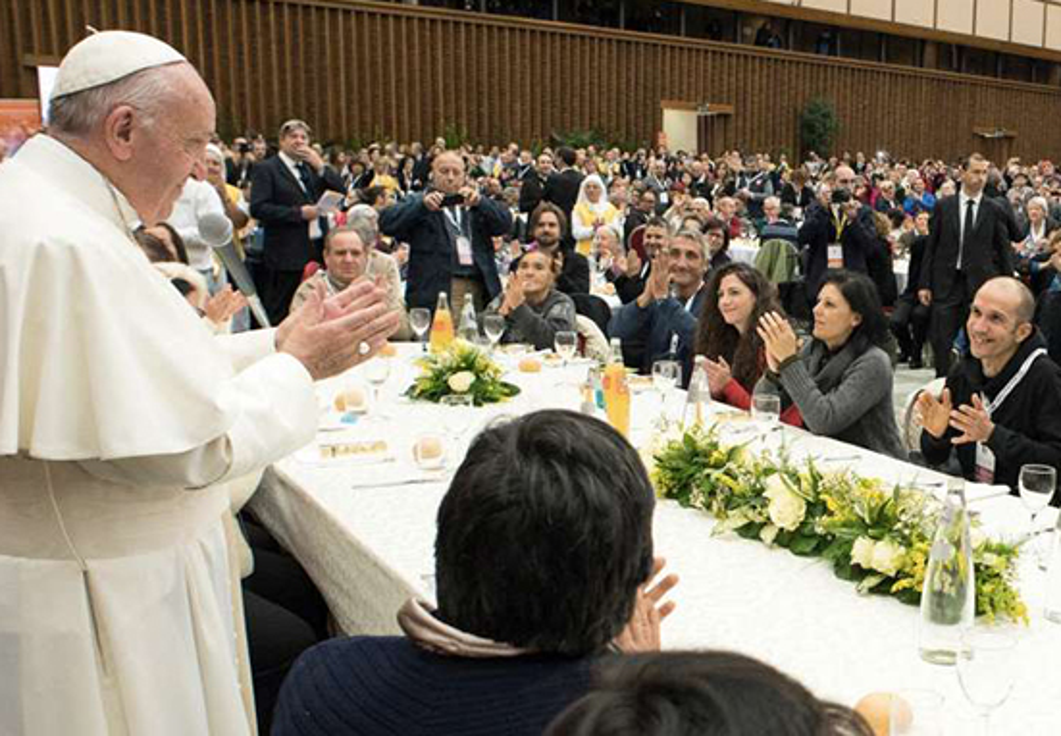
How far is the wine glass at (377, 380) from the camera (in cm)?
344.3
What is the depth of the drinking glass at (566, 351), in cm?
409.8
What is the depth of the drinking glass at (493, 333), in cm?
414.1
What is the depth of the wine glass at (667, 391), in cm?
343.4
